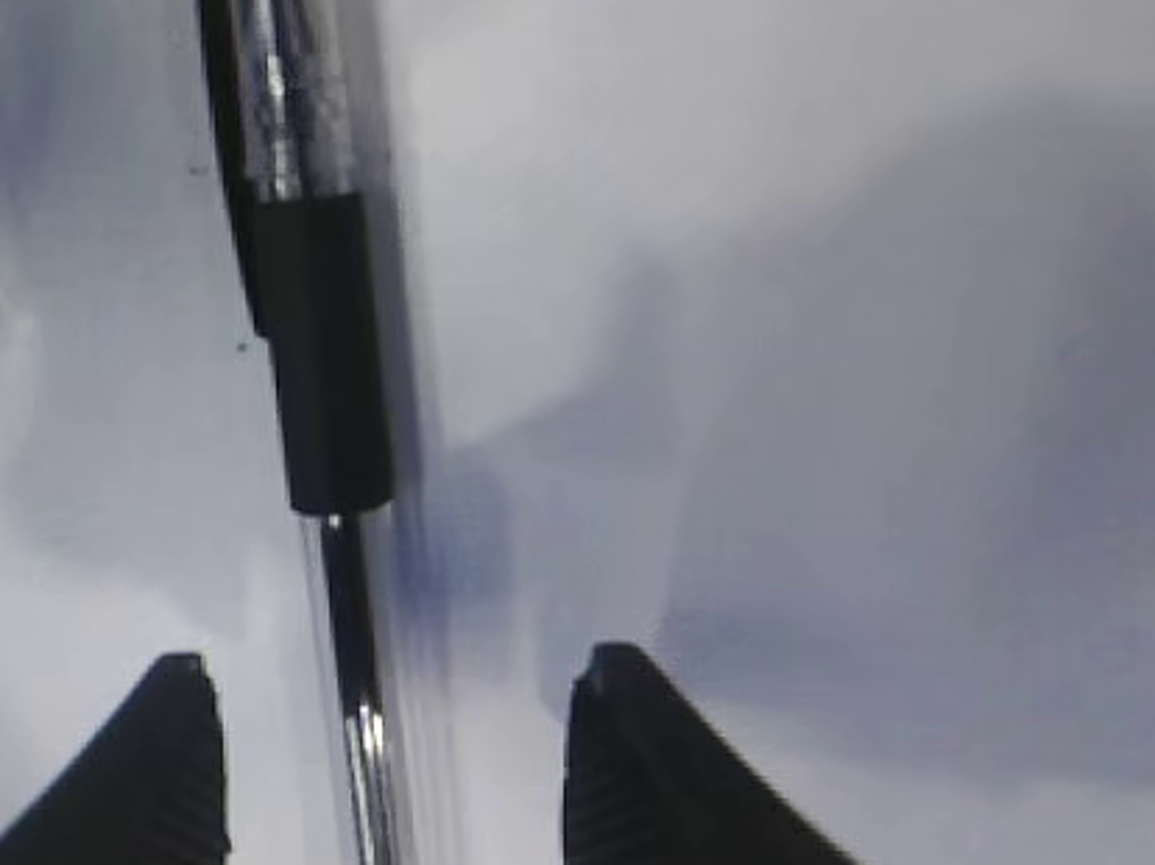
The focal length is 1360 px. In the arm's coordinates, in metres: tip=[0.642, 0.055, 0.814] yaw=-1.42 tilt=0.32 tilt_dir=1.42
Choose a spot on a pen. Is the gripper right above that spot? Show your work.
Pen: at (322, 344)
Going straight down, the gripper lands at: (433, 595)
Gap right in the image ≈ -0.009 m
Gap up in the image ≈ 0.028 m
Image right, in the arm's axes = (cos(yaw), sin(yaw)) = (cos(-1.42), sin(-1.42)) = (0.150, -0.989)
Image up, in the arm's axes = (-sin(yaw), cos(yaw)) = (0.989, 0.150)
Move = gap right × image right + gap up × image up = -0.009 × (0.150, -0.989) + 0.028 × (0.989, 0.150) = (0.026, 0.013) m
Target = tip + move = (0.642, 0.055) + (0.026, 0.013) = (0.668, 0.068) m
Length of the move = √(0.026² + 0.013²) = 0.029 m
Lined up (within 0.02 m)? 0.029 ≥ 0.02, so no
